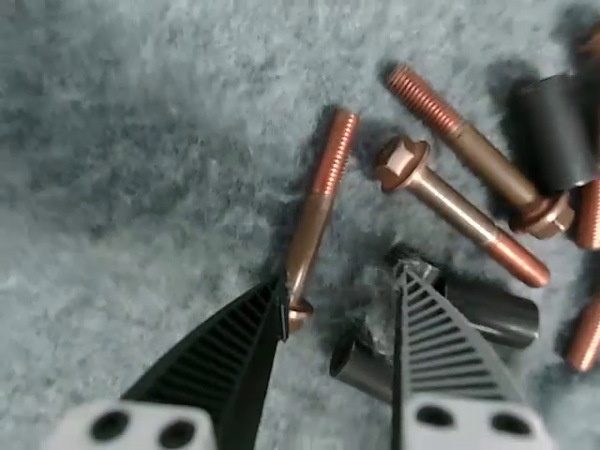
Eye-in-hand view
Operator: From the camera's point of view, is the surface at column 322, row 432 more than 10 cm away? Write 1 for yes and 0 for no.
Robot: 1
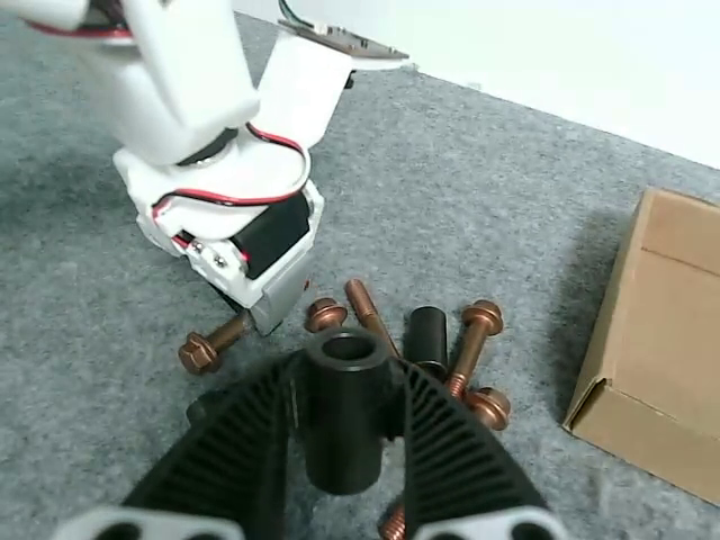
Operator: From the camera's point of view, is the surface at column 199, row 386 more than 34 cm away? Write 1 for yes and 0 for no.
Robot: 0
